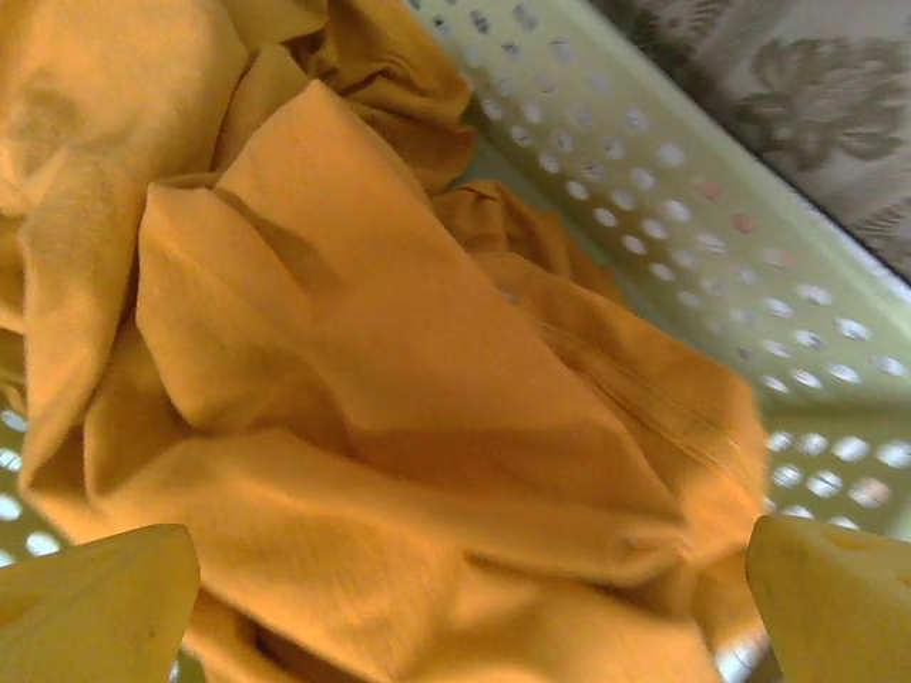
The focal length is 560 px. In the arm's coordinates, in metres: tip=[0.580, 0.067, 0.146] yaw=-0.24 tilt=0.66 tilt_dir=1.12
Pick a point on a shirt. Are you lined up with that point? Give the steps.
Shirt: pixel (399, 399)
Spot straight below the gripper: (461, 535)
Error right in the picture ≈ -0.012 m
Error up in the picture ≈ 0.026 m
Picture right, in the arm's axes = (cos(yaw), sin(yaw)) = (cos(-0.24), sin(-0.24)) = (0.971, -0.238)
Picture up, in the arm's axes = (-sin(yaw), cos(yaw)) = (0.238, 0.971)
Move = error right × picture right + error up × picture up = -0.012 × (0.971, -0.238) + 0.026 × (0.238, 0.971) = (-0.005, 0.028) m
Target = tip + move = (0.580, 0.067) + (-0.005, 0.028) = (0.575, 0.095) m
Distance to move = √((-0.005)² + 0.028²) = 0.028 m
Lined up (within 0.02 m)? 0.028 ≥ 0.02, so no
